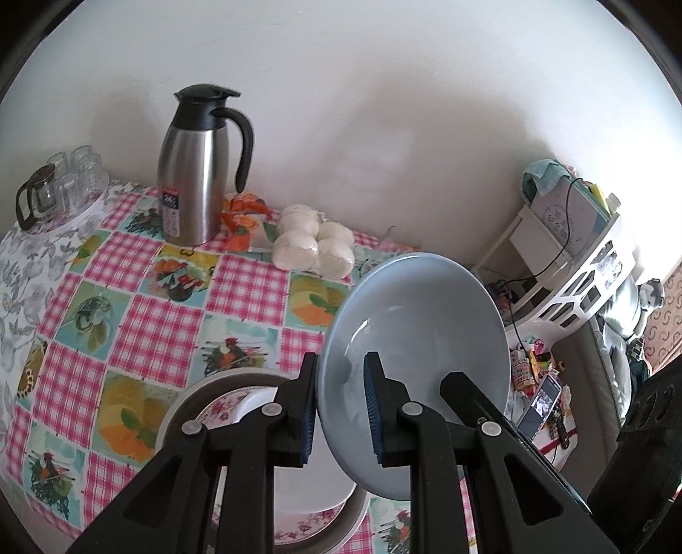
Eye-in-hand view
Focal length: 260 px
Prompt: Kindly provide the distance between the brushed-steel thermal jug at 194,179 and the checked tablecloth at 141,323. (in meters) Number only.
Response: 0.225

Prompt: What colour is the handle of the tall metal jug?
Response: Black

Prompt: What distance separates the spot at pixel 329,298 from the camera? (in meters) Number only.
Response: 0.453

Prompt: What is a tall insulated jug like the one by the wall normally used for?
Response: Keeping drinks hot or cold

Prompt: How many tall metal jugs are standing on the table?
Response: There is one tall metal jug on the table.

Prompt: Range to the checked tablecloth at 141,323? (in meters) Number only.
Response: 0.291

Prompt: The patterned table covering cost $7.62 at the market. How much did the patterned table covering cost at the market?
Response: $7.62

